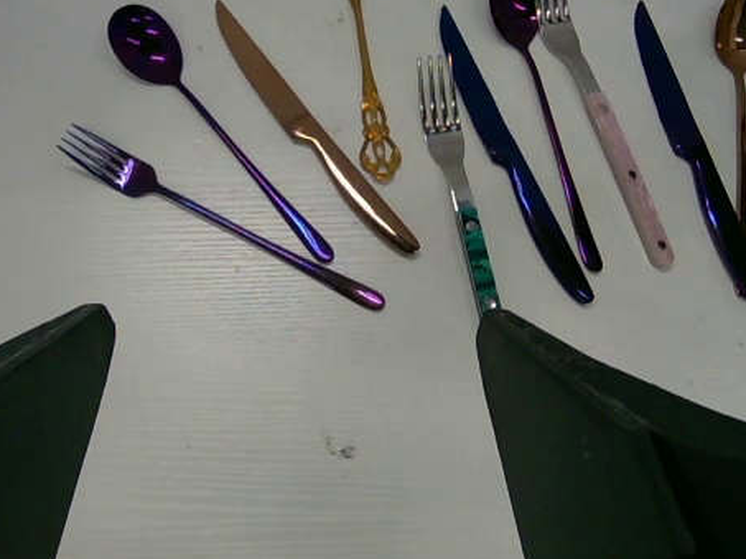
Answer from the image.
The side of the image the purple spoon near (x=149, y=43) must move toward to reach the pink-handled fork near (x=605, y=121) is the right.
Going from the purple spoon near (x=149, y=43) to the copper knife near (x=292, y=114) in camera left/right, up/down and forward/back terms: 89 mm right, 43 mm down and 5 mm forward.
To avoid the teal-handled fork near (x=443, y=114), the gripper should sidestep left.
The purple fork near (x=127, y=172) is placed, relative to the teal-handled fork near (x=443, y=114), to the left in this shot.
Vertical direction in the photo, the purple fork near (x=127, y=172) to the purple spoon near (x=149, y=43): up.
